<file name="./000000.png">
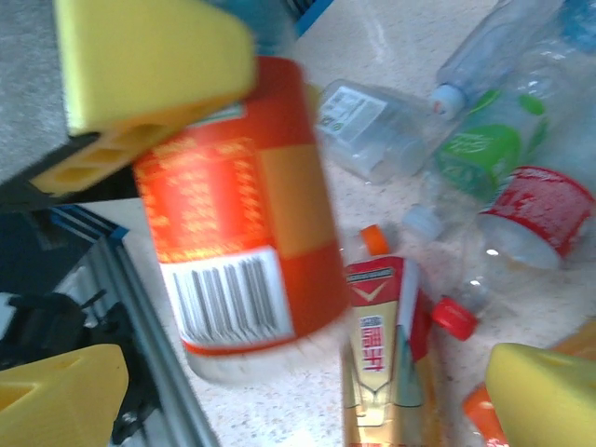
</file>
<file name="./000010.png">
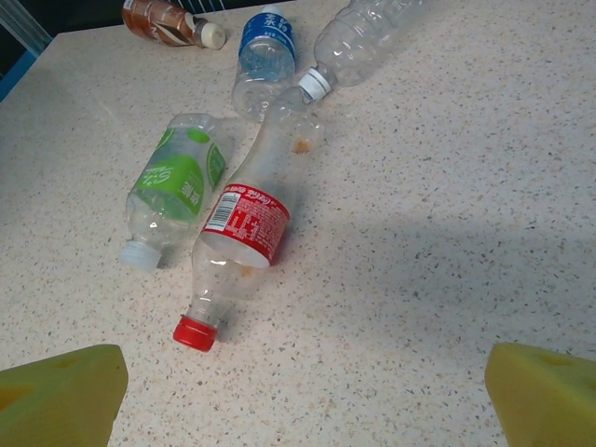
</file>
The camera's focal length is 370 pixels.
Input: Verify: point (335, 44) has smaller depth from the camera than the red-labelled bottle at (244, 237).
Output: Nope
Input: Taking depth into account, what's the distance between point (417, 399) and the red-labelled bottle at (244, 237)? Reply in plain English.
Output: The segment joining point (417, 399) and the red-labelled bottle at (244, 237) has a length of 164 mm.
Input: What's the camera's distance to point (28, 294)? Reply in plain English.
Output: The camera is separated from point (28, 294) by 383 mm.
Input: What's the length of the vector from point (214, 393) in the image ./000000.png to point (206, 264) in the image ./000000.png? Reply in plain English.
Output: Measured in 3D, the distance from point (214, 393) in the image ./000000.png to point (206, 264) in the image ./000000.png is 329 mm.
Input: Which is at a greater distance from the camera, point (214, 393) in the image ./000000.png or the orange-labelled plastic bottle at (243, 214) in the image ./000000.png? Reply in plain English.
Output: Of point (214, 393) in the image ./000000.png and the orange-labelled plastic bottle at (243, 214) in the image ./000000.png, the more distant from the viewpoint is point (214, 393) in the image ./000000.png.
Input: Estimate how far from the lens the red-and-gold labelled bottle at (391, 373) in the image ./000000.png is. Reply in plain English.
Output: The distance between the lens and the red-and-gold labelled bottle at (391, 373) in the image ./000000.png is 231 mm.
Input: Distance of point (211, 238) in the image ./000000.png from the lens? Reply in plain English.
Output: Point (211, 238) in the image ./000000.png lies at roughly 94 mm from the camera.
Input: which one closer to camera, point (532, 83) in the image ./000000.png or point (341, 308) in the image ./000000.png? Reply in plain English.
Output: Point (532, 83) in the image ./000000.png and point (341, 308) in the image ./000000.png differ in depth, and the closer of them is point (341, 308) in the image ./000000.png.
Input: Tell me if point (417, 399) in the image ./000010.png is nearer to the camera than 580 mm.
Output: Yep
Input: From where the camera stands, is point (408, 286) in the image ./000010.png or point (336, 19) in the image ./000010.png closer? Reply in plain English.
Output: Of point (408, 286) in the image ./000010.png and point (336, 19) in the image ./000010.png, the shallower in depth is point (408, 286) in the image ./000010.png.
